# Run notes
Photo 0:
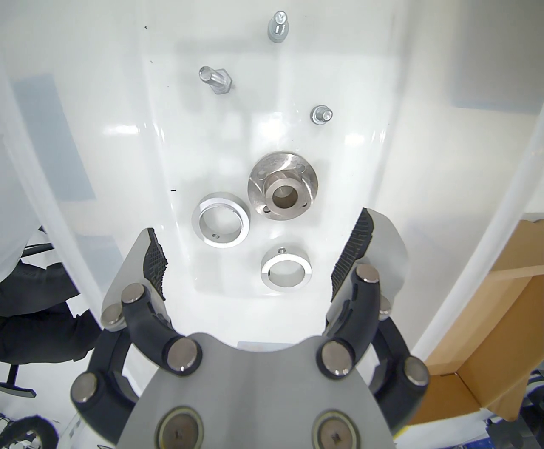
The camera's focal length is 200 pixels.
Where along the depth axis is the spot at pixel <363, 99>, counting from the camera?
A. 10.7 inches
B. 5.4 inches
B. 5.4 inches
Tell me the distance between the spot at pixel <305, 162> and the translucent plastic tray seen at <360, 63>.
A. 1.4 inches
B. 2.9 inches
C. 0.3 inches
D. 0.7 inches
B. 2.9 inches
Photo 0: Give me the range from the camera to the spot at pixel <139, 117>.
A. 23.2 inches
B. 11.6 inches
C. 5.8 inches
C. 5.8 inches
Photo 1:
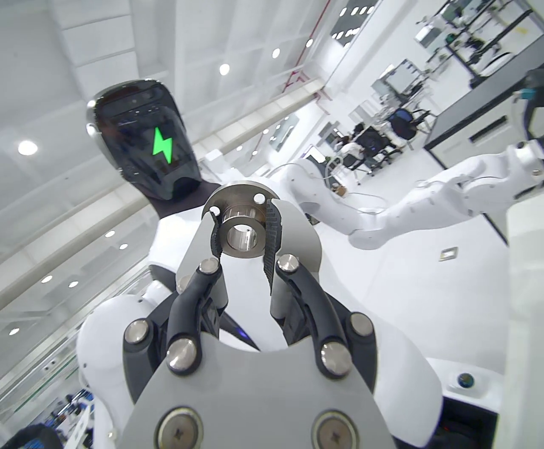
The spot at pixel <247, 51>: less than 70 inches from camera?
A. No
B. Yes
A. No
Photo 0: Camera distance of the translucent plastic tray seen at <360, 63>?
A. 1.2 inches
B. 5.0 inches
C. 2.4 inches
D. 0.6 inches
B. 5.0 inches
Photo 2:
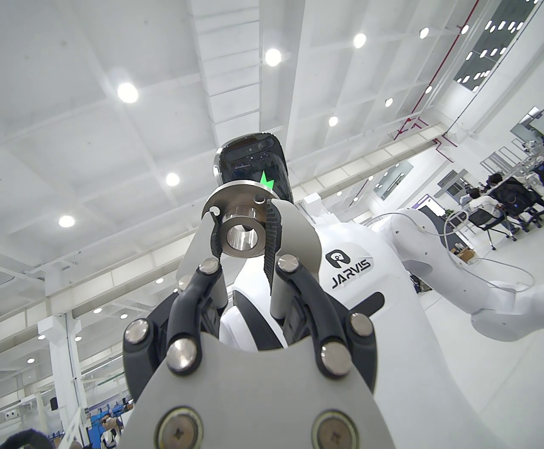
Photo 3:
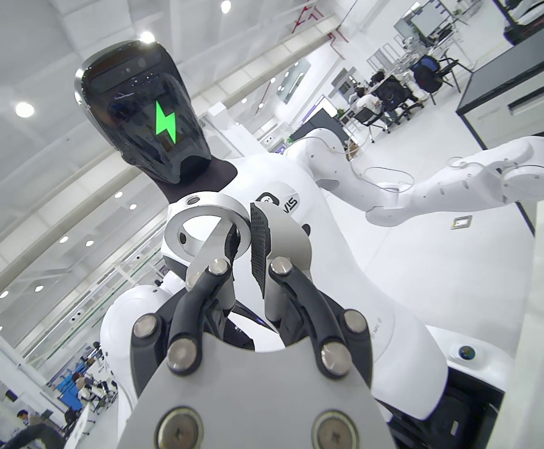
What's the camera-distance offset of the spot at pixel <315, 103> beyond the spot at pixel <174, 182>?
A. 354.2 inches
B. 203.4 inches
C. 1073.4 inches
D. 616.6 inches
B. 203.4 inches
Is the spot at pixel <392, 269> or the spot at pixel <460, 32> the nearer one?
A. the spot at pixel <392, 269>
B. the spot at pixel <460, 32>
A. the spot at pixel <392, 269>
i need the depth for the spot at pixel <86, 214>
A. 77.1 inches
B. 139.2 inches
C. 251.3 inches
B. 139.2 inches
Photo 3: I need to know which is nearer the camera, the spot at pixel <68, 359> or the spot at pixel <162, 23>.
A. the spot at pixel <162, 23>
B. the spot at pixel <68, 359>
A. the spot at pixel <162, 23>
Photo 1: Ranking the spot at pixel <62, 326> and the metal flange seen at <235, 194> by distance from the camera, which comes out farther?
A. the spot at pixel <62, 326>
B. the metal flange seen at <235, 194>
A. the spot at pixel <62, 326>
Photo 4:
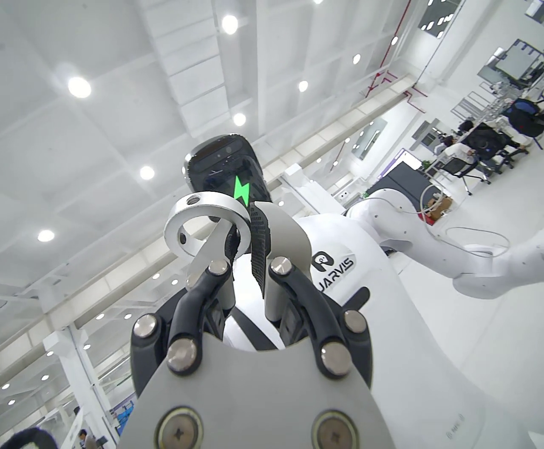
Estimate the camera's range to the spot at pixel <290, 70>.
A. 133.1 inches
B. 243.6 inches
A. 133.1 inches
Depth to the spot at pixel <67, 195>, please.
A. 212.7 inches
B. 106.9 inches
B. 106.9 inches
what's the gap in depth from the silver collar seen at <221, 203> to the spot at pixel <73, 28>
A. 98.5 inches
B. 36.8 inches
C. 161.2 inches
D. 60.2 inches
D. 60.2 inches
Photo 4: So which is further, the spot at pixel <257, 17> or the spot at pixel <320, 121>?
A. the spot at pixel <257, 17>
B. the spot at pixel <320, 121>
B. the spot at pixel <320, 121>
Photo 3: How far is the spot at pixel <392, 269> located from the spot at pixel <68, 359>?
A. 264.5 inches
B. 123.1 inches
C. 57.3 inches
A. 264.5 inches
